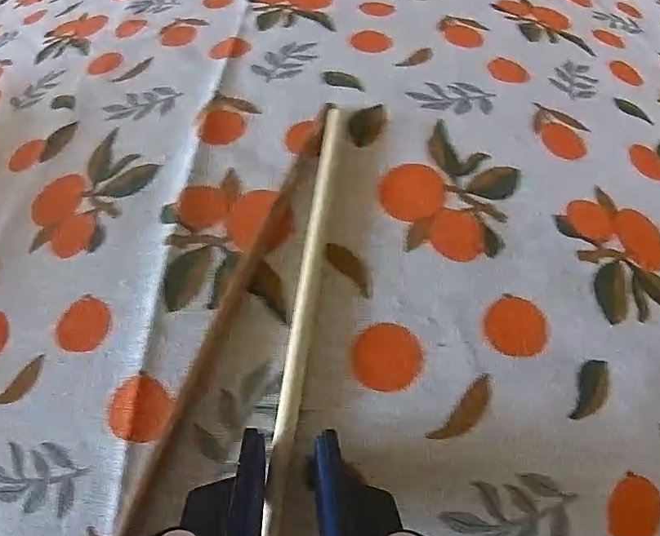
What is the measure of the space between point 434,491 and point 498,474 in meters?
0.018

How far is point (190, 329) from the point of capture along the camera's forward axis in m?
0.147

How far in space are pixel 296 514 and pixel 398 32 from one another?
8.78 inches

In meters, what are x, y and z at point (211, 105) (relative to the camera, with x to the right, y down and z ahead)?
(-0.050, -0.071, 0.206)

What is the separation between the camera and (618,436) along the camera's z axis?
12.5cm

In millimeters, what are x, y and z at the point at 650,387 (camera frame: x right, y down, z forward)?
(102, 34, 132)

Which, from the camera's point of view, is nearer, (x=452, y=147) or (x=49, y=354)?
(x=49, y=354)

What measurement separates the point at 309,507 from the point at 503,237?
4.17 inches

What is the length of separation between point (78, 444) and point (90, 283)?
5.6cm

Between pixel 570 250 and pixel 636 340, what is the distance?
1.51 inches

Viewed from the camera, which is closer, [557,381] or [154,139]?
[557,381]

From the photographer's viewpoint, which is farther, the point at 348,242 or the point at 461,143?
the point at 461,143

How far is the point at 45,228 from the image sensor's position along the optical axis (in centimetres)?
17.3

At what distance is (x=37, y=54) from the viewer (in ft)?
0.834

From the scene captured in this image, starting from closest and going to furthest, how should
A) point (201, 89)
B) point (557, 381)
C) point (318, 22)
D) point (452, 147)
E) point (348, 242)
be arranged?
point (557, 381) < point (348, 242) < point (452, 147) < point (201, 89) < point (318, 22)

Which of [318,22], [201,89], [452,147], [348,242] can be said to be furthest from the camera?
[318,22]

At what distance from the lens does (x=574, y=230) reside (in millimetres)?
165

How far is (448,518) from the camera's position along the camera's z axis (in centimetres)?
11.5

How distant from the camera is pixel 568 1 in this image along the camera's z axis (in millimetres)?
269

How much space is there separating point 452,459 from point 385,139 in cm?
12.0

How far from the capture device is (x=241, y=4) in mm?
261

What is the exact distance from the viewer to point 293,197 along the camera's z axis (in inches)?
6.87

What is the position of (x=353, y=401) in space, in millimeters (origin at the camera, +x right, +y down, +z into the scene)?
(7, 36, 134)
